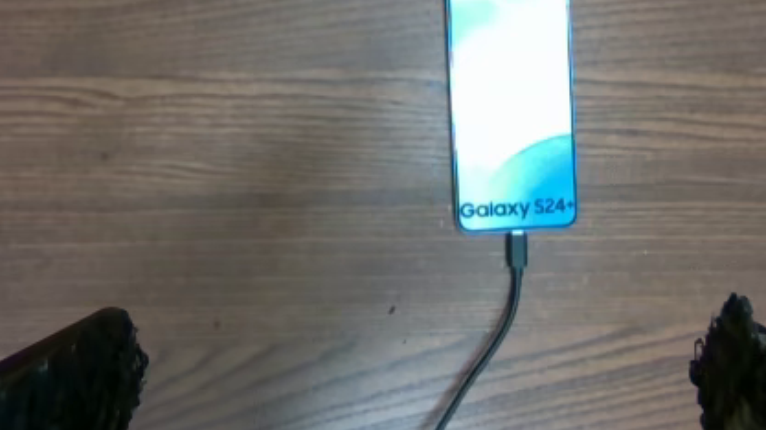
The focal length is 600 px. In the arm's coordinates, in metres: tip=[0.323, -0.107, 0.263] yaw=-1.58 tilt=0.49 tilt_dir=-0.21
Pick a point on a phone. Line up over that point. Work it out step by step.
Phone: pixel (509, 37)
Going straight down, the gripper lands at: (381, 200)
Error right in the image ≈ 0.076 m
Error up in the image ≈ 0.100 m
Image right, in the arm's axes = (cos(yaw), sin(yaw)) = (cos(-1.58), sin(-1.58)) = (-0.009, -1.000)
Image up, in the arm's axes = (-sin(yaw), cos(yaw)) = (1.000, -0.009)
Move = error right * image right + error up * image up = 0.076 * (-0.009, -1.000) + 0.100 * (1.000, -0.009) = (0.099, -0.077) m
Goal = tip + move = (0.323, -0.107) + (0.099, -0.077) = (0.422, -0.184) m
Length of the move = sqrt(0.099^2 + (-0.077)^2) = 0.125 m
Lined up before the move (within 0.02 m)? 0.125 >= 0.02, so no
